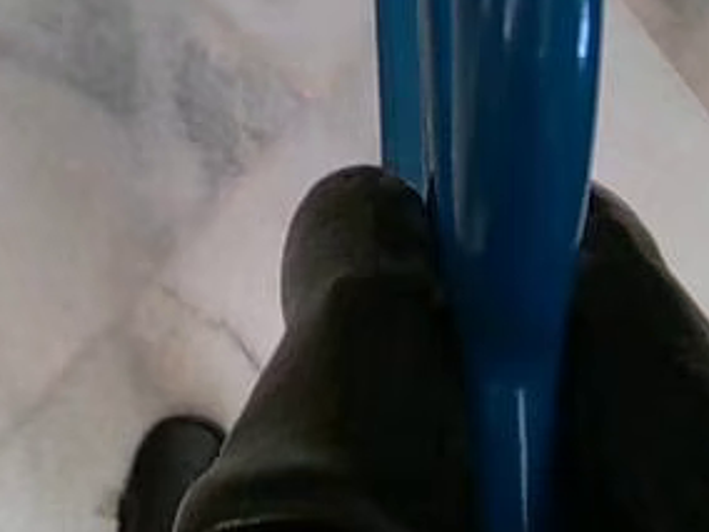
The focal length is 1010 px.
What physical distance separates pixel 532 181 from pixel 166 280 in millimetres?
610

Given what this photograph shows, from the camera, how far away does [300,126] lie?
0.670 m

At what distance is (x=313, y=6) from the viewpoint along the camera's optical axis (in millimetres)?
674

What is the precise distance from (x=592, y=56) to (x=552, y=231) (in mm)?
11

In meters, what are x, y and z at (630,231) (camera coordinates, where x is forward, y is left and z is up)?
(0.079, -0.021, 0.003)

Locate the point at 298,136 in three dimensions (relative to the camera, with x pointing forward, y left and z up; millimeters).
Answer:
(670, 38, 87)

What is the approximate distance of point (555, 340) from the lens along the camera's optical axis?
0.223 ft

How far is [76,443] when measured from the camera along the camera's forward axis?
652 millimetres

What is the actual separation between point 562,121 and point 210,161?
61.4 cm

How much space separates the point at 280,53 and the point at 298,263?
608mm

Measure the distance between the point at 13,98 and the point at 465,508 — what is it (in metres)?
0.647

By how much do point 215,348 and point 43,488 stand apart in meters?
0.137

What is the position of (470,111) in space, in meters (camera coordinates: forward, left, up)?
(0.064, -0.007, 0.010)

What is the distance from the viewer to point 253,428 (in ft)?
0.208

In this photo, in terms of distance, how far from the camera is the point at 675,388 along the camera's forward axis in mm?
64

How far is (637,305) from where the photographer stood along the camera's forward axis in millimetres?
71

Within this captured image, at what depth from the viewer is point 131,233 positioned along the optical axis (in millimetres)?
658

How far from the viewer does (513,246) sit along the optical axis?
0.065m

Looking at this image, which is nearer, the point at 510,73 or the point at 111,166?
the point at 510,73

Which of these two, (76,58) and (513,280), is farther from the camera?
(76,58)
